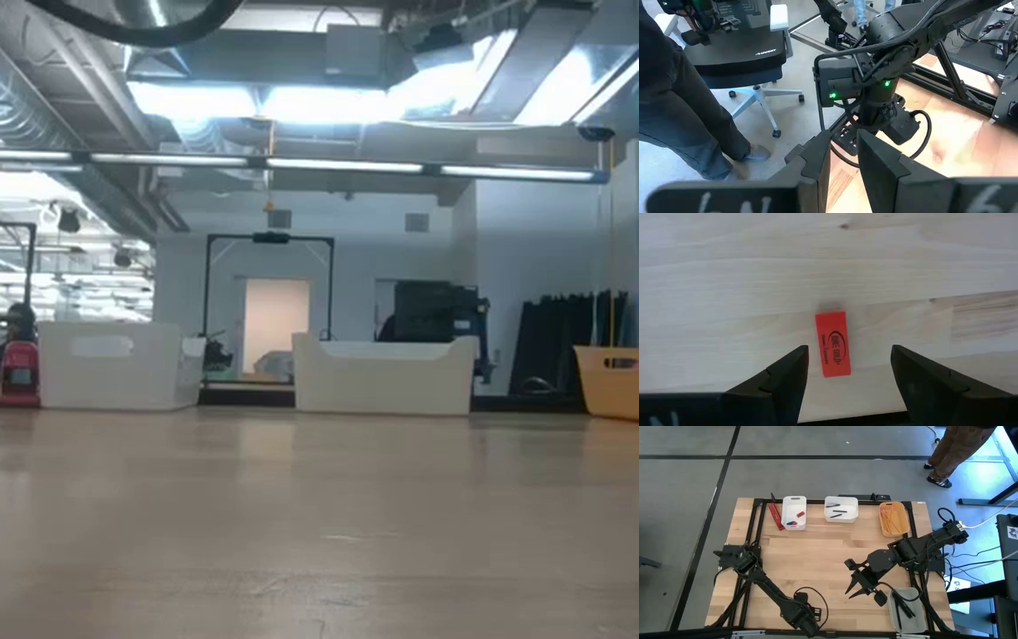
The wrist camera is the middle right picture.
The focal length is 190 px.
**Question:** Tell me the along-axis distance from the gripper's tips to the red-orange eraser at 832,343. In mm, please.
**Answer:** 23 mm

